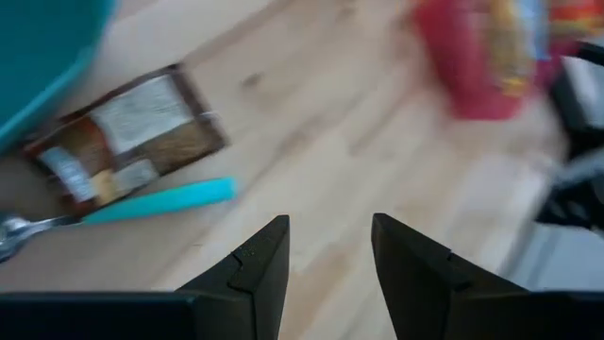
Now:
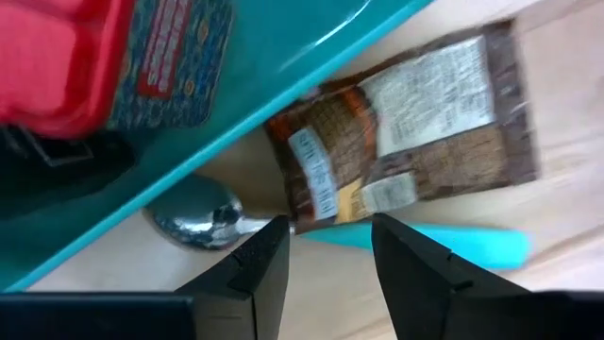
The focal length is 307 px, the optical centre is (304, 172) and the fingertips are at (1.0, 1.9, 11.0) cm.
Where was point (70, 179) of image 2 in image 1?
out of view
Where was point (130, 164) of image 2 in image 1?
out of view
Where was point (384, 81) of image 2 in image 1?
[103, 109]
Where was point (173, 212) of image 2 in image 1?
out of view
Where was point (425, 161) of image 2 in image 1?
[154, 150]
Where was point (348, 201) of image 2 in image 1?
[103, 186]
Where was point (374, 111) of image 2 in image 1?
[102, 128]
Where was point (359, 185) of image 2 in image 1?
[109, 174]
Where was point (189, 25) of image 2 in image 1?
out of view
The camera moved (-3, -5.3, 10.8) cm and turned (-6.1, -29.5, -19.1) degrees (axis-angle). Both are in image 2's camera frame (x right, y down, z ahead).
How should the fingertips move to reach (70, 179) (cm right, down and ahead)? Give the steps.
In image 1: out of view, so can't triangulate
Depth by eye ≈ 10.9 cm
Right of the camera = (x - centre x) × depth / focal length = (70 - 304) × 10.9 / 307 = -8.3 cm
Down from the camera = (y - centre y) × depth / focal length = (179 - 172) × 10.9 / 307 = 0.2 cm
Offset = (right, down, depth) - fingertips = (-8.3, 0.2, 10.9) - (1.0, 1.9, 11.0) = (-9.3, -1.7, -0.1) cm
Would closing now pinch that exact spot? no
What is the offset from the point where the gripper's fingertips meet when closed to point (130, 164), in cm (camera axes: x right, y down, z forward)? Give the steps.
In image 1: out of view, so can't triangulate
Depth by eye ≈ 14.1 cm
Right of the camera = (x - centre x) × depth / focal length = (130 - 304) × 14.1 / 307 = -8.0 cm
Down from the camera = (y - centre y) × depth / focal length = (164 - 172) × 14.1 / 307 = -0.4 cm
Offset = (right, down, depth) - fingertips = (-8.0, -0.4, 14.1) - (1.0, 1.9, 11.0) = (-9.0, -2.3, 3.1) cm
Would closing now pinch that exact spot? no
